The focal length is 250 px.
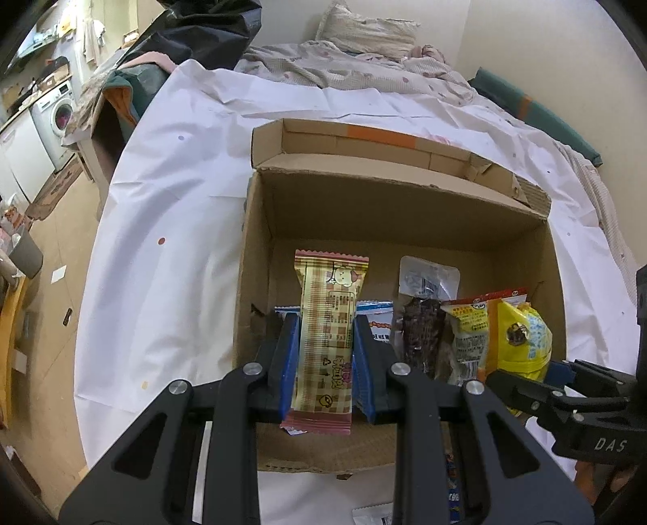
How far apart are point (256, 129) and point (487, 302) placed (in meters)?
0.240

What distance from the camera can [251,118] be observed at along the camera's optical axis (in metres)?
0.400

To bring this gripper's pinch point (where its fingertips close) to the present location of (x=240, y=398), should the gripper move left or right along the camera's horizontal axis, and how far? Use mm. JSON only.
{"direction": "left", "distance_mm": 25}

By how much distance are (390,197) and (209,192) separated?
25.7cm

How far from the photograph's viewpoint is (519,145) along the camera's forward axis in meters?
0.500

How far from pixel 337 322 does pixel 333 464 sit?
0.085 m

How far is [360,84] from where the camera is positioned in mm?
631

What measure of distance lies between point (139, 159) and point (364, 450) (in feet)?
1.338

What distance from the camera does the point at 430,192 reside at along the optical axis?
6.39 inches

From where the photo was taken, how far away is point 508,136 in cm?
50.7

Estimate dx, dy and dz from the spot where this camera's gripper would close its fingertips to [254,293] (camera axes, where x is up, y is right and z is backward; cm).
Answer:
(1.2, -4.6, -2.7)

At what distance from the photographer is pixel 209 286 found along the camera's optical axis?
0.242m

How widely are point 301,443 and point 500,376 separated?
0.132m

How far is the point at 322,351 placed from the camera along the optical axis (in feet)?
0.372

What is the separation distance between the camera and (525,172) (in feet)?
1.633

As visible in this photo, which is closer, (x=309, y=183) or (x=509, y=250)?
(x=309, y=183)

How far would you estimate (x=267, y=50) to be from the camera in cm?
82.1

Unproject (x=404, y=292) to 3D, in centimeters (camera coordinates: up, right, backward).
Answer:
(-3.3, 7.6, -23.0)

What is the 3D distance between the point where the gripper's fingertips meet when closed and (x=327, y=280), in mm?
24

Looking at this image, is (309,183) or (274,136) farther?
(274,136)

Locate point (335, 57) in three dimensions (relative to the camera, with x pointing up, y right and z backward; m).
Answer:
(0.863, 0.044, -0.813)

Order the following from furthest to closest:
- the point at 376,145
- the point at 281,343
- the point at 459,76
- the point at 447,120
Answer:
the point at 459,76 → the point at 447,120 → the point at 376,145 → the point at 281,343

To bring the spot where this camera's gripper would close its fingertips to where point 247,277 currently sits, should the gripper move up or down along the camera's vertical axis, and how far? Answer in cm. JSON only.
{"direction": "up", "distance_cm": 2.4}

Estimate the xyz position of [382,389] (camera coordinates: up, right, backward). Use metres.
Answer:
(-0.041, 0.018, -0.070)

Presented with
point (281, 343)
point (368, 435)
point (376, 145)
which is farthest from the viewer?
point (376, 145)

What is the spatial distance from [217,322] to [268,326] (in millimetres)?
61

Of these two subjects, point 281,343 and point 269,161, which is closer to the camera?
point 281,343
